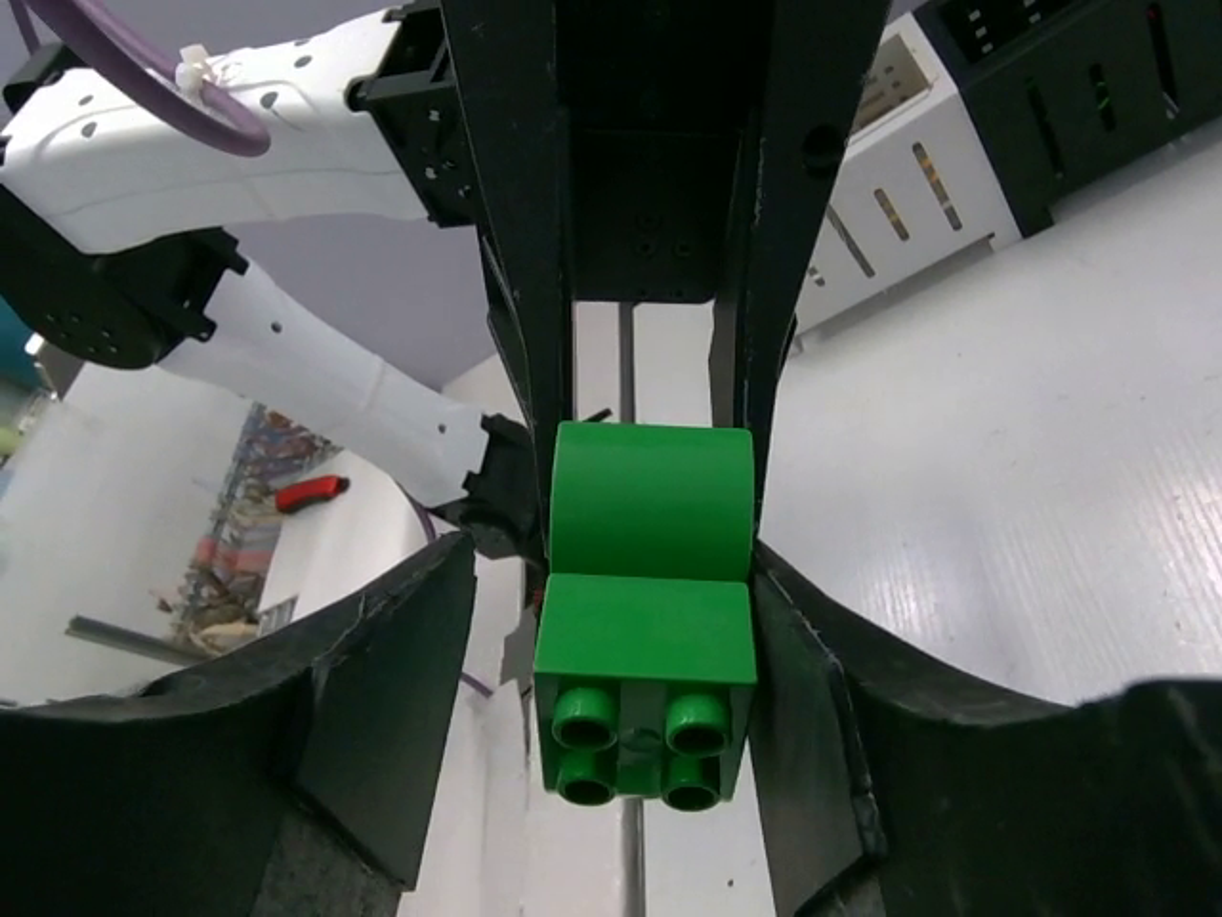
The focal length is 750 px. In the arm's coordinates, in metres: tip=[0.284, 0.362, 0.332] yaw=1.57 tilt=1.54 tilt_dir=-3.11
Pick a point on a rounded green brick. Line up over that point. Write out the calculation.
Rounded green brick: pixel (652, 501)
Going straight down, the gripper lands at: (1029, 822)
Gap right in the picture ≈ 0.026 m (measured parallel to the ground, though from here the point appears left of the landing spot)
Gap up in the picture ≈ -0.009 m (measured parallel to the ground, though from here the point appears above the landing spot)
Picture right, in the arm's axes = (cos(yaw), sin(yaw)) = (cos(1.57), sin(1.57)) = (0.001, 1.000)
Picture up, in the arm's axes = (-sin(yaw), cos(yaw)) = (-1.000, 0.001)
Move = gap right × picture right + gap up × picture up = 0.026 × (0.001, 1.000) + (-0.009) × (-1.000, 0.001) = (0.009, 0.026) m
Goal = tip + move = (0.284, 0.362) + (0.009, 0.026) = (0.293, 0.388) m
Distance to move = √(0.009² + 0.026²) = 0.028 m
Already lined up (within 0.02 m)? 0.028 ≥ 0.02, so no
